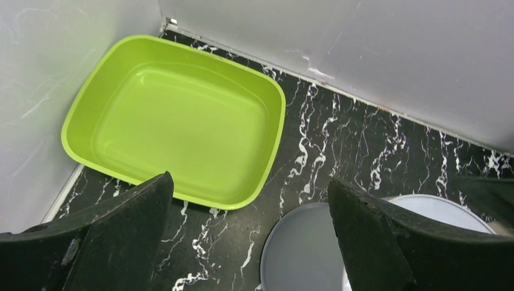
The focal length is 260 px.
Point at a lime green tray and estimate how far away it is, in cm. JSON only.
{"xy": [177, 111], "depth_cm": 55.0}
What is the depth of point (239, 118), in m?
0.566
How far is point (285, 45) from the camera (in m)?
0.584
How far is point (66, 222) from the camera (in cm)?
8.0
